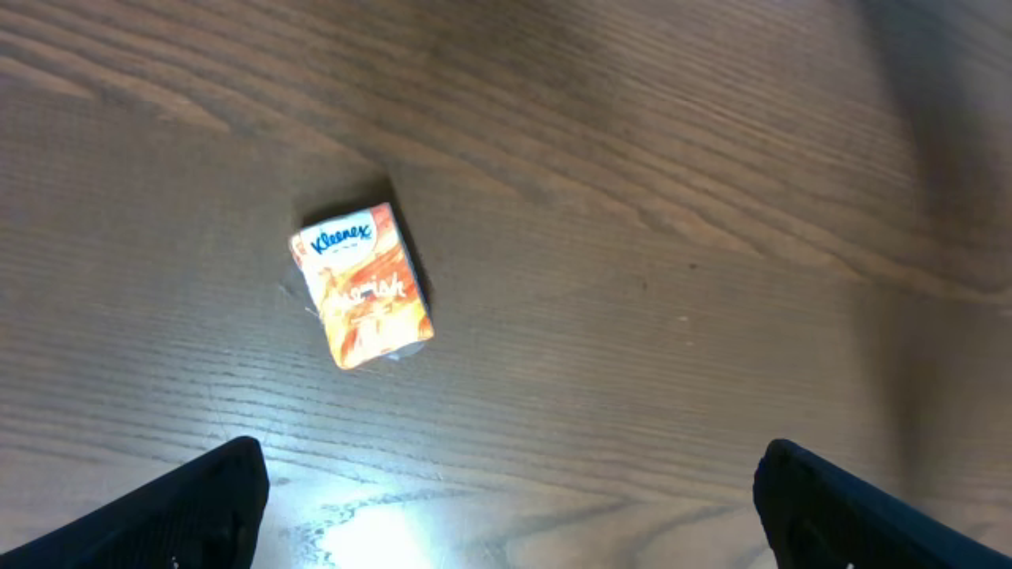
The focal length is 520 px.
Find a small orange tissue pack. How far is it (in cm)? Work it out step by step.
Position in the image: (350, 252)
Endpoints: (337, 219), (389, 354)
Span in pixels = sqrt((389 - 337)**2 + (354 - 219)**2) = 145 px
Actual span ~ 7.3 cm
Depth = focal length * actual span / span in pixels = 520 * 7.3 / 145 = 26.2 cm
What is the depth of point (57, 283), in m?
0.25
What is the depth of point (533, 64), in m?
0.31
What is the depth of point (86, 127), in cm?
25.0
